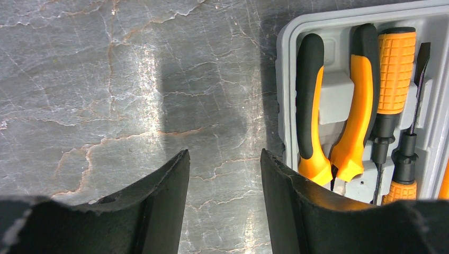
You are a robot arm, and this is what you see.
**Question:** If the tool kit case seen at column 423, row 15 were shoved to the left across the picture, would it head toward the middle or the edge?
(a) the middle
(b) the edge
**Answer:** (a)

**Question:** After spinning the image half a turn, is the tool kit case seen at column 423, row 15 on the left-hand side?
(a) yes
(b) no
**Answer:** (a)

